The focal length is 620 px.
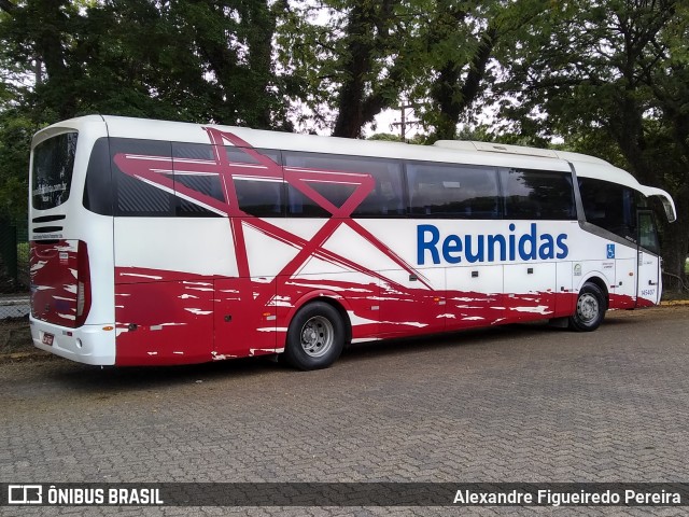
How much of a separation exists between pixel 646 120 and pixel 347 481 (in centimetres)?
1992

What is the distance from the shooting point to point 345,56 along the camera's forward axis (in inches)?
484

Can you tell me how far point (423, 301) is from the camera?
32.7 feet

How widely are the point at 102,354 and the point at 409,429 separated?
3.59m

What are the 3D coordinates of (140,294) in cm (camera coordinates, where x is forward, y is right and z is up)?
(722, -239, -42)

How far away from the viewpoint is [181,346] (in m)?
7.51

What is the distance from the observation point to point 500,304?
36.4 feet

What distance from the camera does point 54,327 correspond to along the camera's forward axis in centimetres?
750

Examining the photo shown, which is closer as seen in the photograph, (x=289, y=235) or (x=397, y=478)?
(x=397, y=478)

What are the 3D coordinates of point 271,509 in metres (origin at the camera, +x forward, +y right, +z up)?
(4.05, -0.48, -1.65)

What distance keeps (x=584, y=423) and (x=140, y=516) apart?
4.11 m

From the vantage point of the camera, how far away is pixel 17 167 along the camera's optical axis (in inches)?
410

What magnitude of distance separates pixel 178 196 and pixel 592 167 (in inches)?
352

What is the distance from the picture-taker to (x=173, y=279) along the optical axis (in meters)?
7.45

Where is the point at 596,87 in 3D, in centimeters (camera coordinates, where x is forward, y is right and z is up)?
(1753, 717, 485)

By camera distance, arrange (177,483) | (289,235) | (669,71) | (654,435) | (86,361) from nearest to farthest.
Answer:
(177,483)
(654,435)
(86,361)
(289,235)
(669,71)

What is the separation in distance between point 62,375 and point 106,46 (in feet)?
16.6

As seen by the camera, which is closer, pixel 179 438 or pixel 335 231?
pixel 179 438

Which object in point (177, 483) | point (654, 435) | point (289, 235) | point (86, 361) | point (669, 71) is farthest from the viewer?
point (669, 71)

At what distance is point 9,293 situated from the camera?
43.7 ft

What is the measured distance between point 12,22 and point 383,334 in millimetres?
7651

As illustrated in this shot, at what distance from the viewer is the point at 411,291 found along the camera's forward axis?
9812mm

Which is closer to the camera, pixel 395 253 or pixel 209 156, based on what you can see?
pixel 209 156
